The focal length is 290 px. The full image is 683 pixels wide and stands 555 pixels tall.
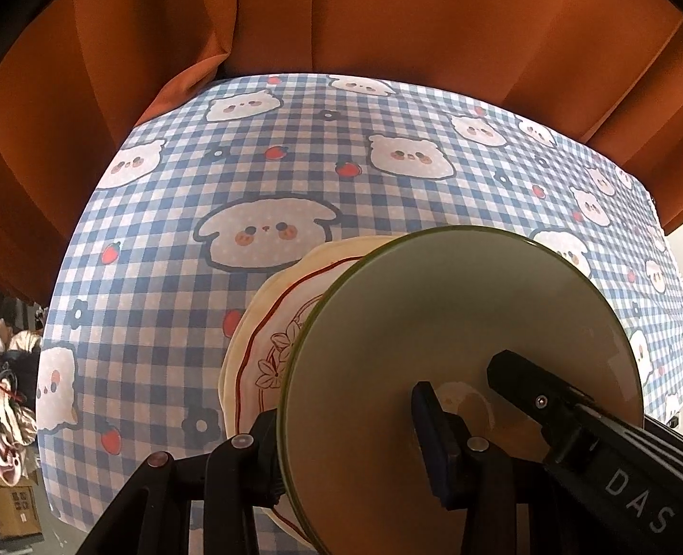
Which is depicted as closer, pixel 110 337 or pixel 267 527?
pixel 267 527

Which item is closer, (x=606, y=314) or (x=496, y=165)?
(x=606, y=314)

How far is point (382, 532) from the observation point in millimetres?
69

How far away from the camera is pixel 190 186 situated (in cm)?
25.2

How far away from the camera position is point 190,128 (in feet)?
0.98

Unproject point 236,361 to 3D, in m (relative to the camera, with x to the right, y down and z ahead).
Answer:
(-0.056, 0.043, 0.144)

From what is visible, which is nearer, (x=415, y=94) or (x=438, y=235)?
(x=438, y=235)

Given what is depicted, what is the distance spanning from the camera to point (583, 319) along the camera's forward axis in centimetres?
8.7

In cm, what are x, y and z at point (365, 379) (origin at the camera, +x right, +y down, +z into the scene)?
(0.8, 3.7, 10.1)

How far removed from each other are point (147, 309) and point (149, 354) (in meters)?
0.04

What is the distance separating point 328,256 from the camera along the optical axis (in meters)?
0.18

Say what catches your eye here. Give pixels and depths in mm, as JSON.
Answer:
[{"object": "blue checked tablecloth", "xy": [176, 243], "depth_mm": 221}]

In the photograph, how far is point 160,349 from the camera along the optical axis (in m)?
0.18

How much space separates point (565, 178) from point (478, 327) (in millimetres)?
439

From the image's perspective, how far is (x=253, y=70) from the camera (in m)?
0.36

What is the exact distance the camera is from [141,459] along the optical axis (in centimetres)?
14.1

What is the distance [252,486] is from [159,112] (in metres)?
0.45

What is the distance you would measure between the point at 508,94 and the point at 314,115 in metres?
0.37
